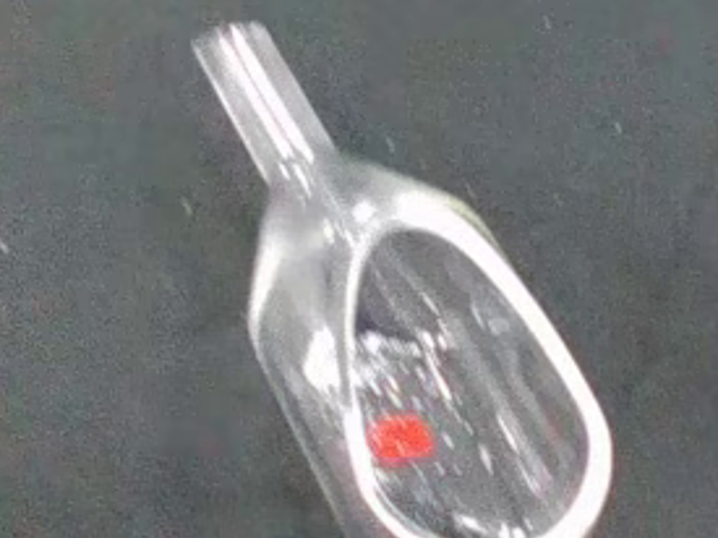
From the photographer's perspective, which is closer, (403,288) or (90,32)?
(403,288)

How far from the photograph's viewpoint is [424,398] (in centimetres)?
22.4

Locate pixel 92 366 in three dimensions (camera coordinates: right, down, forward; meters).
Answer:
(-0.036, 0.014, 0.225)

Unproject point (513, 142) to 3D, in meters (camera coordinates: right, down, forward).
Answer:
(0.026, -0.021, 0.265)

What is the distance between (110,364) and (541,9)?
4.38 inches

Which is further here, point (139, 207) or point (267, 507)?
point (139, 207)

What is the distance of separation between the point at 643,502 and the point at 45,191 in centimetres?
10.1

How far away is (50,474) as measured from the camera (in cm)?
21.3

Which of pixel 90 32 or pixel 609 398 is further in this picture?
pixel 90 32

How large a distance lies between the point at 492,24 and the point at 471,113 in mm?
25

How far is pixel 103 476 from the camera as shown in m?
0.213

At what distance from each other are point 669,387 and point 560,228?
3.5 centimetres

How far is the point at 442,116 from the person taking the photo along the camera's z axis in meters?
0.268

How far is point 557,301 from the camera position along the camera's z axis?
24.1 centimetres

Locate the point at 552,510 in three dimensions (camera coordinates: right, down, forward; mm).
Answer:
(25, 32, 208)

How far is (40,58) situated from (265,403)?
7.8 cm

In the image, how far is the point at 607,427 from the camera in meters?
0.214

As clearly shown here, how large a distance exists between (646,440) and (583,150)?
6.1 cm

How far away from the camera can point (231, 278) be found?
239 millimetres

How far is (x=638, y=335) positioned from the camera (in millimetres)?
238

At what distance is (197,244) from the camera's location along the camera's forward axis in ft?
0.797
